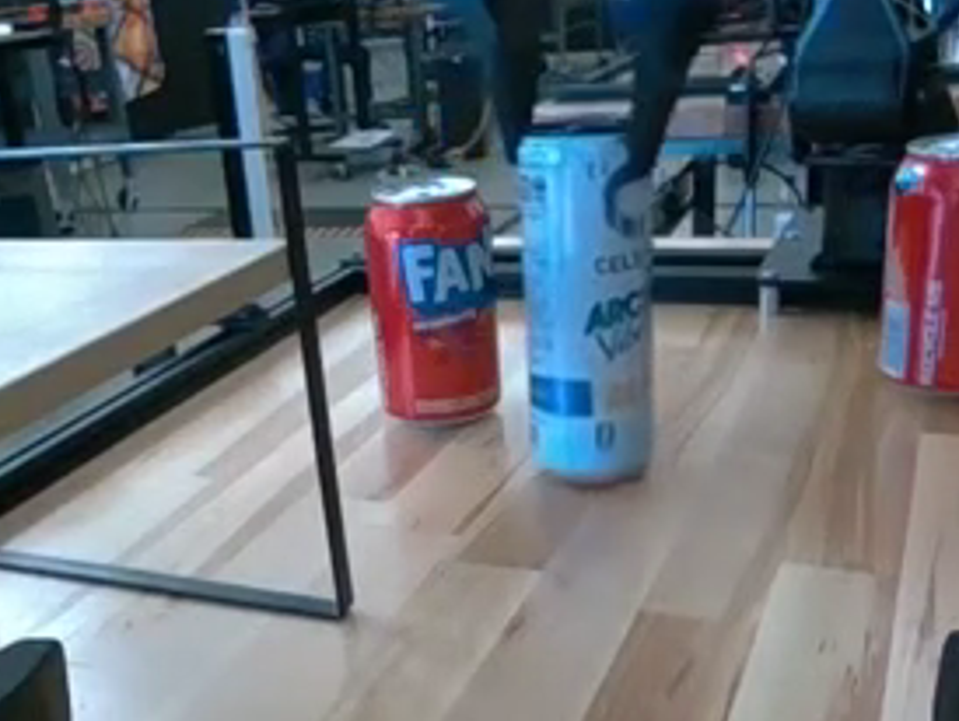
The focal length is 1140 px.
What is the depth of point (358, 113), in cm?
402.1
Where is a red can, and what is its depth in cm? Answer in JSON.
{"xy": [435, 302], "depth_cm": 57.7}
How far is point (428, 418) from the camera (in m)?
0.61
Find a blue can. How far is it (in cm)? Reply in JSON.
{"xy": [593, 306], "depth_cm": 49.2}
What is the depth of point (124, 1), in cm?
394.4
